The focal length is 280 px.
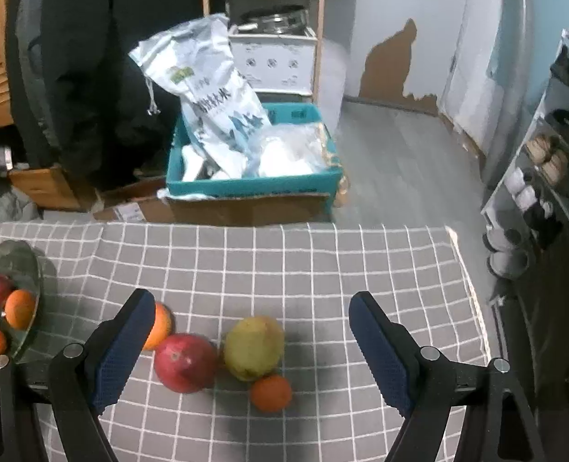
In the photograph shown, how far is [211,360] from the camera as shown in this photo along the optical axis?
270mm

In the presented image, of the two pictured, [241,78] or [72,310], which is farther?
[241,78]

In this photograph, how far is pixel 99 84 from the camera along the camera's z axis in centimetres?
45.4

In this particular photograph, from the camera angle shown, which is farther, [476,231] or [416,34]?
[416,34]

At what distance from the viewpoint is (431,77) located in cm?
137.6

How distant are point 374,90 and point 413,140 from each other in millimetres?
409

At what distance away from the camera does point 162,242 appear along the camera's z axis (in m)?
0.386

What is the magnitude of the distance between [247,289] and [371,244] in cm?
19.5

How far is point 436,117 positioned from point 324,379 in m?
1.828

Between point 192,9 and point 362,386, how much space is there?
0.825m

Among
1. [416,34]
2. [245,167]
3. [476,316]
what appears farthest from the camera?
[416,34]

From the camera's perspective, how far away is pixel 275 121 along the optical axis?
2.281 feet

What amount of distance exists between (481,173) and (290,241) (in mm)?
1379

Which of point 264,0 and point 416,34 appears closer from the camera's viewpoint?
point 264,0

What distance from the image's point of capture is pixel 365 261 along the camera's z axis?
404 mm

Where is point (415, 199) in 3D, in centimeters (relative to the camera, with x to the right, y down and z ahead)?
(53.2, -12.1, 105.2)

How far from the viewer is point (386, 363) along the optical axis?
0.259 ft

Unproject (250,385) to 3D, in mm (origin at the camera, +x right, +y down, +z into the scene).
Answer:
(-33, 169, 274)

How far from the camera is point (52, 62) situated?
34.1cm

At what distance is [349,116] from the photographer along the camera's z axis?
1.419 meters

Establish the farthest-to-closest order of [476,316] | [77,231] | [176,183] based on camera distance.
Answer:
[176,183] → [77,231] → [476,316]

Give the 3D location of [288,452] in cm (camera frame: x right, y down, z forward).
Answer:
(1.3, 24.6, 24.4)

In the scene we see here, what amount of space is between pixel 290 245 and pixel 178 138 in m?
0.390
